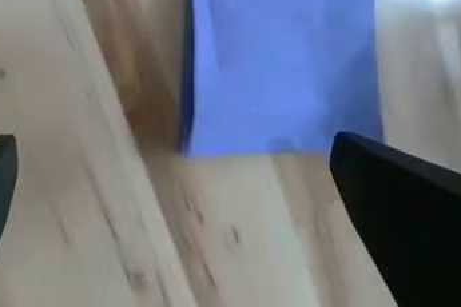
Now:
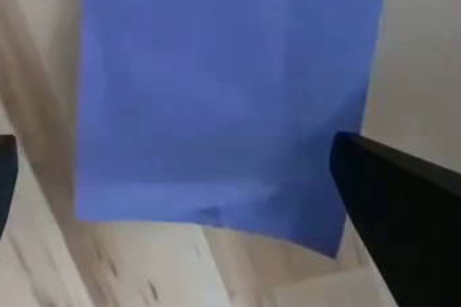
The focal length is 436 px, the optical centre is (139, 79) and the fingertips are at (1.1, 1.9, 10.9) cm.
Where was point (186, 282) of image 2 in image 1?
[261, 215]
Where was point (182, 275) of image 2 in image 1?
[257, 209]
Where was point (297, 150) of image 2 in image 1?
[338, 83]
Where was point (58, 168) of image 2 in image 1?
[153, 117]
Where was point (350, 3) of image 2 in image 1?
out of view
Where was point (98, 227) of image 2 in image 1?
[187, 174]
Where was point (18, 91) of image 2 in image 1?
[119, 44]
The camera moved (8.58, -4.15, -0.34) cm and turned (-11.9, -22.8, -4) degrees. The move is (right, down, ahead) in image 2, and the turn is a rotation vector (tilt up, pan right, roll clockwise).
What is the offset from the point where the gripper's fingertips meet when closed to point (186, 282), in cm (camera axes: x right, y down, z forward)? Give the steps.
Same point in image 1: (261, 215)
Lens distortion: small
With the camera's turn undone = (261, 215) rotated by (11.9, 22.8, 4) degrees = (463, 154)
Parallax in x = 463 − 186 = 277 px
Pixels from centre = 463 − 139 = 324 px
Depth = (focal length × move right − pixels from centre × move ahead) ÷ parallax = (436 × 8.58 − 324 × (-0.34)) ÷ 277 = (3740.88 − (-110.16)) ÷ 277 = 3851.04 ÷ 277 = 13.9 cm
Right of the camera = (x − centre x) × depth ÷ focal length = (186 − 139) × 13.9 ÷ 436 = 1.5 cm
Down from the camera = (y − centre y) × depth ÷ focal length = (282 − 79) × 13.9 ÷ 436 = 6.5 cm
From the fingertips = (right, down, depth) − fingertips = (1.5, 6.5, 13.9) − (1.1, 1.9, 10.9) = (0.4, 4.6, 3.0) cm
Would the fingertips close on that exact spot? no
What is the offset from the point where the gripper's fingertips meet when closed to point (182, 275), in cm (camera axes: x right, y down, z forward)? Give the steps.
Same point in image 1: (257, 209)
Lens distortion: small
With the camera's turn undone = (257, 209) rotated by (11.9, 22.8, 4) degrees = (459, 146)
Parallax in x = 459 − 182 = 277 px
Pixels from centre = 459 − 139 = 320 px
Depth = (focal length × move right − pixels from centre × move ahead) ÷ parallax = (436 × 8.58 − 320 × (-0.34)) ÷ 277 = (3740.88 − (-108.8)) ÷ 277 = 3849.68 ÷ 277 = 13.9 cm
Right of the camera = (x − centre x) × depth ÷ focal length = (182 − 139) × 13.9 ÷ 436 = 1.4 cm
Down from the camera = (y − centre y) × depth ÷ focal length = (275 − 79) × 13.9 ÷ 436 = 6.2 cm
From the fingertips = (right, down, depth) − fingertips = (1.4, 6.2, 13.9) − (1.1, 1.9, 10.9) = (0.3, 4.3, 3.0) cm
Would the fingertips close on that exact spot? no
